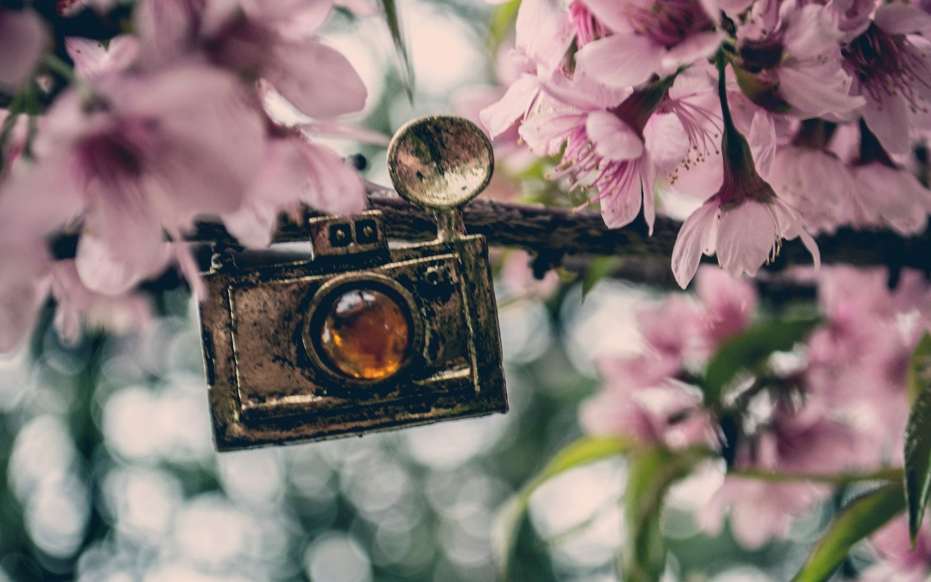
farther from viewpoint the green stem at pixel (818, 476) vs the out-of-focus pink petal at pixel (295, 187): The green stem.
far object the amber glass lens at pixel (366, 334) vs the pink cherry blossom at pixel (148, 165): The amber glass lens.
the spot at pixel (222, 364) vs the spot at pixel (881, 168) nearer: The spot at pixel (222, 364).
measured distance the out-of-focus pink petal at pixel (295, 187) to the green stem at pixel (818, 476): 13 cm.
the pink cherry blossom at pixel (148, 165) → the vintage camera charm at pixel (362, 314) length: 4 cm.
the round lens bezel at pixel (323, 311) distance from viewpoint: 16 cm.
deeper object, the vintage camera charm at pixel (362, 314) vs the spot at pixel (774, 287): The spot at pixel (774, 287).
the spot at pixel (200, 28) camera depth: 14 cm.
